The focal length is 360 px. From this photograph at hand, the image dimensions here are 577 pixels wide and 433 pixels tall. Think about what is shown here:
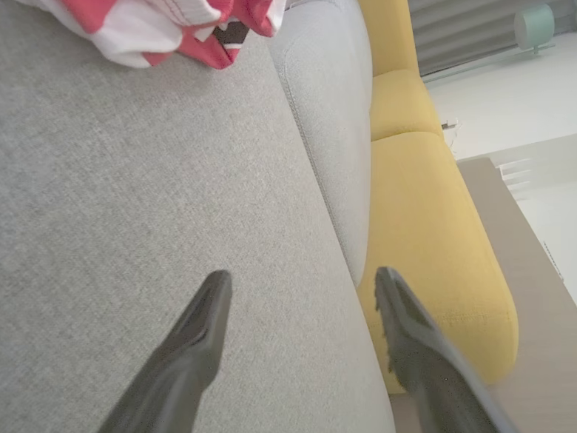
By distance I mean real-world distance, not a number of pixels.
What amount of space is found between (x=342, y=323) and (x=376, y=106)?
1.863 metres

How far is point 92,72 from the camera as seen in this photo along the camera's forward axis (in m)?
0.167

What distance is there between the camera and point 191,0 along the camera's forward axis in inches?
6.02

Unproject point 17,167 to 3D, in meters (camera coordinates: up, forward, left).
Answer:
(0.017, 0.131, 0.096)

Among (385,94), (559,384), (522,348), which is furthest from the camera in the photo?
(385,94)

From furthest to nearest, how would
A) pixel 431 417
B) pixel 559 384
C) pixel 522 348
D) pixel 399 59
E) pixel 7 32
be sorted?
pixel 399 59 > pixel 522 348 > pixel 559 384 > pixel 7 32 > pixel 431 417

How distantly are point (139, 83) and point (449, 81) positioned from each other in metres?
3.426

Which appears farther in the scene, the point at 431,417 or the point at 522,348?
the point at 522,348

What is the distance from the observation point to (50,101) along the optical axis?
147 mm

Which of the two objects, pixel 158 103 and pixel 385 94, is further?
pixel 385 94

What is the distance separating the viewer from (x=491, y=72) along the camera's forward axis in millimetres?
2925

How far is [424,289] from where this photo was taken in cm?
83.9

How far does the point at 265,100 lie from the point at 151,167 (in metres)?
0.193

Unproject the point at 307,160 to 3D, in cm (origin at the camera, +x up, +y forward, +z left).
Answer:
(6.8, 46.0, -2.4)

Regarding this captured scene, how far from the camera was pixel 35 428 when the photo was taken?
12.1 cm

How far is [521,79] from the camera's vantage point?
2.603 metres

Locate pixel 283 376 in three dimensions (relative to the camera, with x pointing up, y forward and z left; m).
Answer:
(-0.123, 0.268, 0.004)

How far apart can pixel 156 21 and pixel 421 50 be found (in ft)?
12.455

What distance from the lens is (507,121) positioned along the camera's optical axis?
2134 millimetres

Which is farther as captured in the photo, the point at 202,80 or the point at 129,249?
the point at 202,80

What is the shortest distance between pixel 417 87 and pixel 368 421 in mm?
2168

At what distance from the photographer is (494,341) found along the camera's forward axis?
2.554ft

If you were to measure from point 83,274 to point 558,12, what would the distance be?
4199 mm
